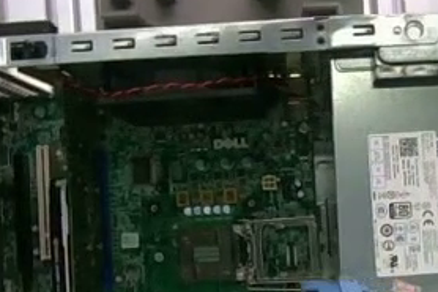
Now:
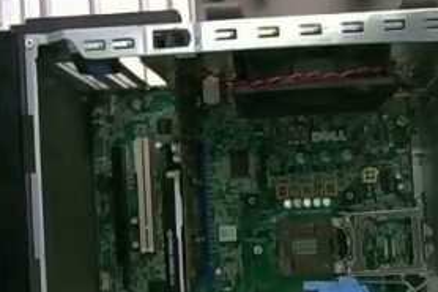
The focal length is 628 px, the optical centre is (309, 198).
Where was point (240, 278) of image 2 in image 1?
[142, 285]
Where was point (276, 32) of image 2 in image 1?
[131, 44]
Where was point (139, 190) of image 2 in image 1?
[39, 198]
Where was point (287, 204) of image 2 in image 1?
[187, 211]
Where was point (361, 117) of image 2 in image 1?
[262, 124]
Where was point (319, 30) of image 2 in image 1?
[173, 42]
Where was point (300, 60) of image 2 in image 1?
[161, 71]
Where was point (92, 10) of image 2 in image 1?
[0, 18]
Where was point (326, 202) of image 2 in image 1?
[226, 210]
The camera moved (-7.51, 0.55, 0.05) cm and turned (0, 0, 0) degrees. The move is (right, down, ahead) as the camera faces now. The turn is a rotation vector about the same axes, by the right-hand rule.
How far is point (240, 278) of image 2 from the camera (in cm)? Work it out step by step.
In image 1: (142, 285)
Lens distortion: small
With the camera's turn undone = (142, 285) rotated by (0, 0, 0) degrees = (142, 285)
Disparity in x = 142 - 240 = -98 px
Pixels from centre = 142 - 309 = -167 px
Depth = (focal length * move right - pixels from centre * move ahead) / disparity = (628 * (-7.51) - (-167) * 0.05) / (-98) = (-4716.28 - (-8.35)) / (-98) = -4707.93 / (-98) = 48.0 cm
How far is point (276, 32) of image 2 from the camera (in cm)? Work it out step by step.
In image 1: (131, 44)
Lens distortion: small
With the camera's turn undone = (131, 44) rotated by (0, 0, 0) degrees = (131, 44)
Disparity in x = 131 - 276 = -145 px
Pixels from centre = 131 - 309 = -178 px
Depth = (focal length * move right - pixels from centre * move ahead) / disparity = (628 * (-7.51) - (-178) * 0.05) / (-145) = (-4716.28 - (-8.9)) / (-145) = -4707.38 / (-145) = 32.5 cm
